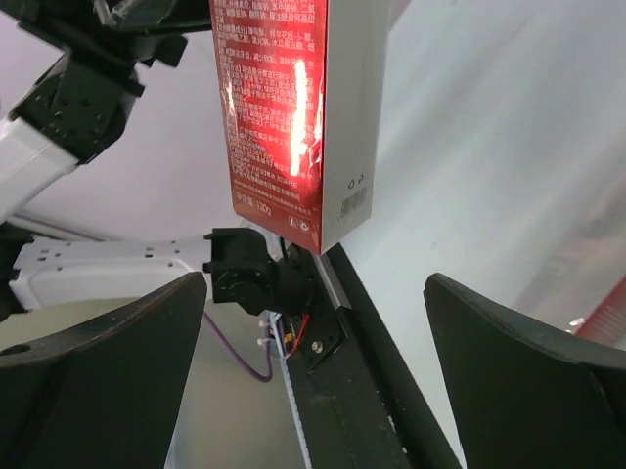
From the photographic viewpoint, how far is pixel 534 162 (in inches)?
13.14

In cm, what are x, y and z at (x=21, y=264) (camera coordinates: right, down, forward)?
(-29.3, 2.8, 37.4)

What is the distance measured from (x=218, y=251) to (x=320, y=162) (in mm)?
323

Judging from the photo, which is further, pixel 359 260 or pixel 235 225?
pixel 235 225

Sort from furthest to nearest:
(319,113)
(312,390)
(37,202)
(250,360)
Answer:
(37,202), (250,360), (312,390), (319,113)

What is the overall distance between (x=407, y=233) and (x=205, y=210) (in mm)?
457

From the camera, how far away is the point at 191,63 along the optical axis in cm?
59.0

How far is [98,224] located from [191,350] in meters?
0.68

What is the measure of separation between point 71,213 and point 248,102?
669 mm

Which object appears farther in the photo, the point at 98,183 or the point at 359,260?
the point at 98,183

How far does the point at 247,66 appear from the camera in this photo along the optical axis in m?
0.14

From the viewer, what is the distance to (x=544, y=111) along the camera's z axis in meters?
0.34

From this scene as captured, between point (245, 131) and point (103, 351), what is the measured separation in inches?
4.07

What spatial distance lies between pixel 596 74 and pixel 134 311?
389 millimetres

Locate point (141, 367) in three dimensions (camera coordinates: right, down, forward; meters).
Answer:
(-0.045, 0.034, 0.097)

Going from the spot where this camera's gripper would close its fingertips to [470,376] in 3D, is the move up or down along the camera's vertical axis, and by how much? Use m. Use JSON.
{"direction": "down", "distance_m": 0.023}

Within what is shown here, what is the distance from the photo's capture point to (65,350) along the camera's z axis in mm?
74

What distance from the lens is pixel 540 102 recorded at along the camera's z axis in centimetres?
35.0

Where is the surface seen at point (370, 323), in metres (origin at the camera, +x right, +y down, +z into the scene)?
(0.059, 0.097, 0.427)

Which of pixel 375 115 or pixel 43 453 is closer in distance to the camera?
pixel 43 453

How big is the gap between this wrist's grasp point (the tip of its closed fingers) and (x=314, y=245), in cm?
1.6

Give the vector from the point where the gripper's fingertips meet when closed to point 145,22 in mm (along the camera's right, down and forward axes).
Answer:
(-81, -119, 31)

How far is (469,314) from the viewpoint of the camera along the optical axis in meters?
0.11

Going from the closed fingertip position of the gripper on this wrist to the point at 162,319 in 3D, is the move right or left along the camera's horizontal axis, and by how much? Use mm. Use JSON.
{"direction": "left", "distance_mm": 43}

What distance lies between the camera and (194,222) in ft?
2.49

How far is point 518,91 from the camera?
1.224ft

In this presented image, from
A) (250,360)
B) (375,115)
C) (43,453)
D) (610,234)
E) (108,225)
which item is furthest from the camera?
(108,225)
